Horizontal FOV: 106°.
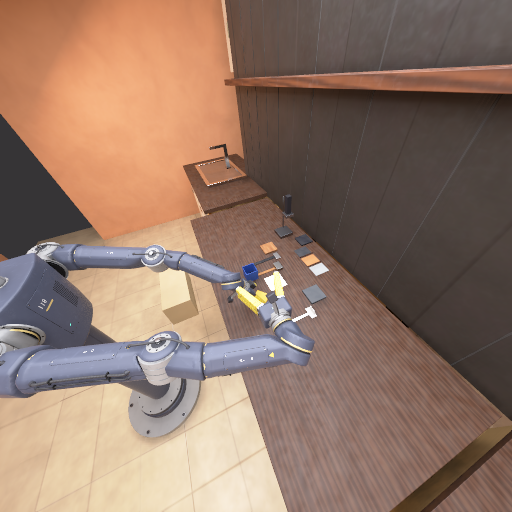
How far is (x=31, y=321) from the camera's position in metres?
0.593

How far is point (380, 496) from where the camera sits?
0.537 m

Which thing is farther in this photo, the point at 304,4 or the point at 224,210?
the point at 224,210

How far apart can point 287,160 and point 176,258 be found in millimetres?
1046

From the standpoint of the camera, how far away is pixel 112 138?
2.434 metres

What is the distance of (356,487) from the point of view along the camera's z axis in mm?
551

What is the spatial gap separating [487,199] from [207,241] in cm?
133.9

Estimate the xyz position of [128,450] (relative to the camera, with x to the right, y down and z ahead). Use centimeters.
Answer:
(-86.7, 132.3, 131.2)

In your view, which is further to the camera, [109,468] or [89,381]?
[109,468]

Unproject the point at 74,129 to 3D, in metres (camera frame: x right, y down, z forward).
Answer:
(-2.123, -1.479, 2.256)

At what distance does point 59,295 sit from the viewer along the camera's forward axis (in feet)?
2.327

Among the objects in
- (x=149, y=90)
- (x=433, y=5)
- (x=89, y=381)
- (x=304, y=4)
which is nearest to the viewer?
(x=89, y=381)

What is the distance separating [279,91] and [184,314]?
5.215ft

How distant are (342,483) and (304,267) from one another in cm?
84.5

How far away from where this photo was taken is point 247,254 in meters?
1.289

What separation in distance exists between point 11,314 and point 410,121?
4.397ft

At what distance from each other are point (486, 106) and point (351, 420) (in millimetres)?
972

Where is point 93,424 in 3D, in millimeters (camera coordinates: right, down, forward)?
(-1205, 1250, 1431)

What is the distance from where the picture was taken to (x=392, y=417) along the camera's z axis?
651 mm

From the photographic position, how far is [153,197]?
3047 mm

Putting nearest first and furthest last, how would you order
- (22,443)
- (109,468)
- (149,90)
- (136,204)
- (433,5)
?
1. (433,5)
2. (109,468)
3. (22,443)
4. (149,90)
5. (136,204)

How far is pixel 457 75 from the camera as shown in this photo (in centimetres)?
44.5
